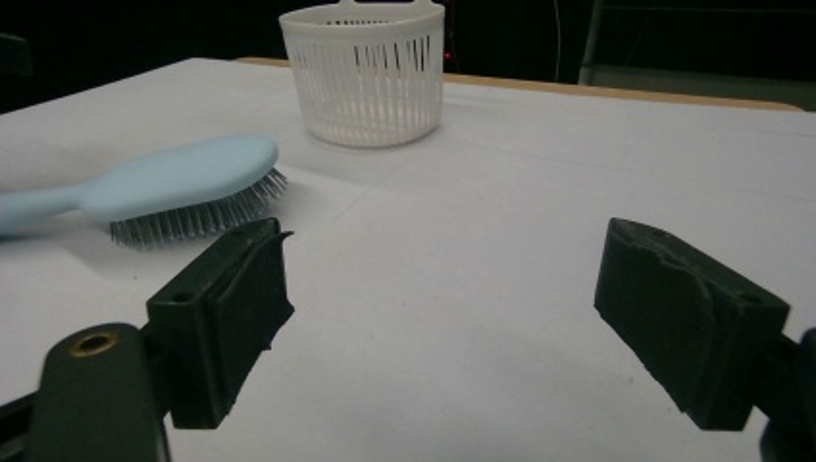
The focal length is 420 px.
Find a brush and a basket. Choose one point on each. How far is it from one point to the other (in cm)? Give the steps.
Brush: pixel (197, 187), depth: about 22.3 cm
Basket: pixel (364, 47), depth: about 28.6 cm
Gap across the image: about 13.2 cm
Depth gap = 28.6 - 22.3 = 6.3 cm
Straight-line distance = sqrt(gap across the image^2 + depth gap^2) = sqrt(13.2^2 + 6.3^2) = 14.6 cm
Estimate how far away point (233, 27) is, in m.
1.482
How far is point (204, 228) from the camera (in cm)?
25.2
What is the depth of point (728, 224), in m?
0.229
